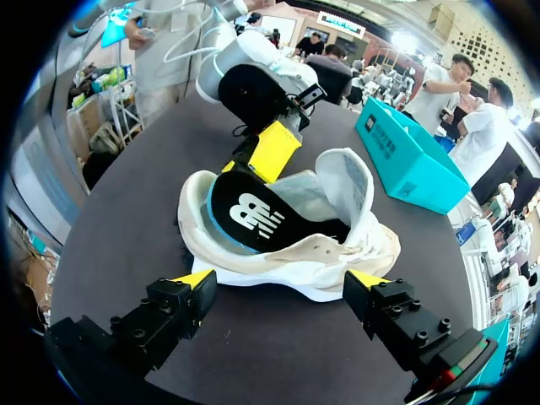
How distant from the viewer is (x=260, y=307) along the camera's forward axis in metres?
0.184

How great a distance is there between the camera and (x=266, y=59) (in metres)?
0.238

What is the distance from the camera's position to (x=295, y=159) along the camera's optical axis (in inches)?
14.40

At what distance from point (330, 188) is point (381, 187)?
308 millimetres

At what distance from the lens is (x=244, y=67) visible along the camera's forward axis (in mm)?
143

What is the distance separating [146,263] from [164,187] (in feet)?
0.438

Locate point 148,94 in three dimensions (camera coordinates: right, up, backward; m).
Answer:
(-0.579, 0.495, -0.488)

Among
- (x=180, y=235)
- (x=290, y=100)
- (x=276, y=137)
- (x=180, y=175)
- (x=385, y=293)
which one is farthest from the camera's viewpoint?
(x=180, y=175)

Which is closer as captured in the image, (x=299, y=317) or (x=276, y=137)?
(x=276, y=137)

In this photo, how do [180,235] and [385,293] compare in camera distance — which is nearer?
[385,293]

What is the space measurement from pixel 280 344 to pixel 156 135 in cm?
48.7

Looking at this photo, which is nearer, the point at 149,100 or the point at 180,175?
the point at 180,175

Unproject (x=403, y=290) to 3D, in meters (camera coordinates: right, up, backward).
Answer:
(0.057, -0.039, -0.062)

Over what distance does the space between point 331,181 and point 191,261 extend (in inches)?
7.38

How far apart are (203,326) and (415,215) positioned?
48.2 cm

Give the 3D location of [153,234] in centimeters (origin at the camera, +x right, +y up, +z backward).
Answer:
(-18.2, -3.8, -20.2)

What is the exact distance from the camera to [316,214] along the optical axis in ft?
0.554

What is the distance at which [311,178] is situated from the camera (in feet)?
0.527

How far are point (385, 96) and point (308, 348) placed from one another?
208.50 inches

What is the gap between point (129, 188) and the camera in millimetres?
231

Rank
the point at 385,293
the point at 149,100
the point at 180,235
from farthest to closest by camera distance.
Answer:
the point at 149,100, the point at 180,235, the point at 385,293

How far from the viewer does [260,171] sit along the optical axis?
12.2 centimetres

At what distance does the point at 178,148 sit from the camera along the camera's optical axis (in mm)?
315
